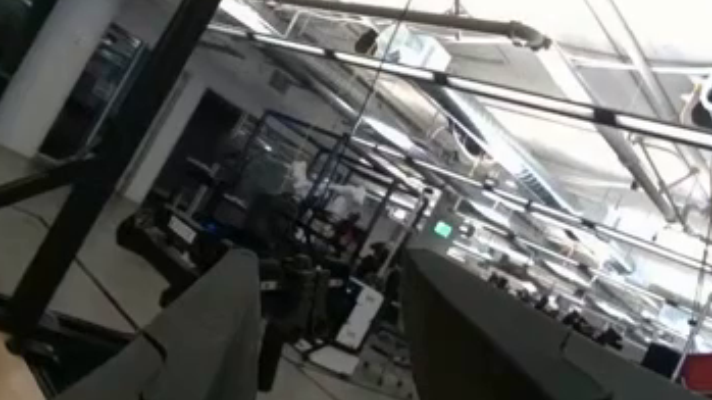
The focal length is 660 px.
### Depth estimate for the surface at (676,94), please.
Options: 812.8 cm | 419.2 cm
419.2 cm

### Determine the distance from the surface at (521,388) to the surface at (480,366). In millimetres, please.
9 mm

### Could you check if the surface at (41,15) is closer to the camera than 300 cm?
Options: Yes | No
No

